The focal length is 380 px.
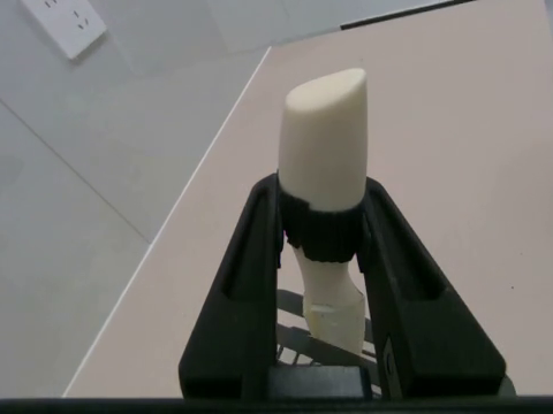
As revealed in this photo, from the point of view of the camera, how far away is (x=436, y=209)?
487mm

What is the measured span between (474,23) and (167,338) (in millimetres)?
847

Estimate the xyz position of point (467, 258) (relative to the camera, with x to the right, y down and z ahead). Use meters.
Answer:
(0.218, 0.059, 0.420)

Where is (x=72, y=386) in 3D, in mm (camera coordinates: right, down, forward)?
(-278, 246, 516)

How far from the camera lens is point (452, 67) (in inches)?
27.84

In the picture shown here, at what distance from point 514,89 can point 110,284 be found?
71.3 centimetres

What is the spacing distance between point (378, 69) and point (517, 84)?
263 millimetres

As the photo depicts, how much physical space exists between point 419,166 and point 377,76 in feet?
0.93

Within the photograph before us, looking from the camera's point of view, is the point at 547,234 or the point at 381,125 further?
the point at 381,125

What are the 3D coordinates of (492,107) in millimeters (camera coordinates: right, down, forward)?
(344, -159, 586)

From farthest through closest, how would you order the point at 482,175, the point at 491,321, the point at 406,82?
the point at 406,82 → the point at 482,175 → the point at 491,321

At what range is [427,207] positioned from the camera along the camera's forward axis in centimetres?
49.5

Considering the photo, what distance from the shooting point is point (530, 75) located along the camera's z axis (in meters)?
0.61

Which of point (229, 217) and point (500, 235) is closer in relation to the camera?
point (500, 235)

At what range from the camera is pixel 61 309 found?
0.51 m

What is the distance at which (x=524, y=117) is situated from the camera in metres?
0.54

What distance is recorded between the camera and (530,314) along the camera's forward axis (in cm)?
35.4

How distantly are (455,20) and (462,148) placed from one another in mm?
437

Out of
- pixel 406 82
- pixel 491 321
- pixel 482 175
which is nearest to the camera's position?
pixel 491 321

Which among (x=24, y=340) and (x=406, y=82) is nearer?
(x=24, y=340)

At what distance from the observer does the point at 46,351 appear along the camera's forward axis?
0.49 metres

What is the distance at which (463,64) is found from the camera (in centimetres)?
70.2

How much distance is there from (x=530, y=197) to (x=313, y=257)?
1.485 feet
